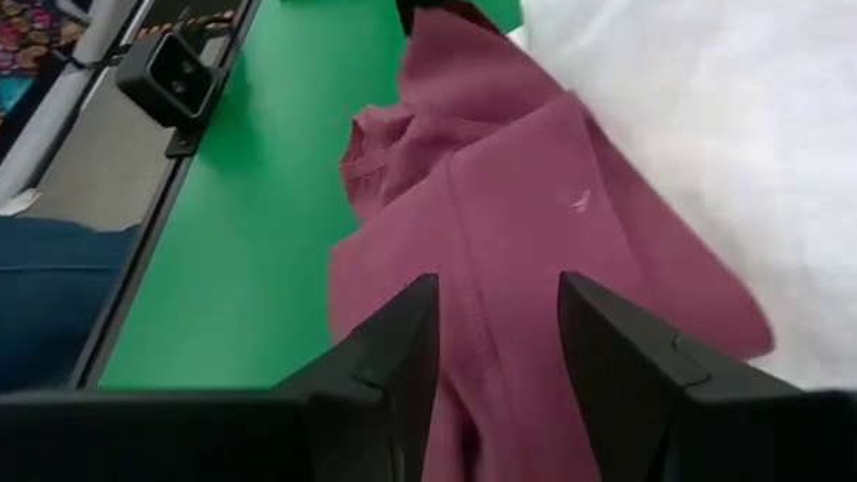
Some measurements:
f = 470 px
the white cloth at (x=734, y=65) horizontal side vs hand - right
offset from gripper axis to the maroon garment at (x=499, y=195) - right by 1 cm; up by 1 cm
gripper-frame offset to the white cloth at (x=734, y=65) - right by 10 cm; up by 5 cm; forward by 9 cm
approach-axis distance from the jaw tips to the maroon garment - 5 cm
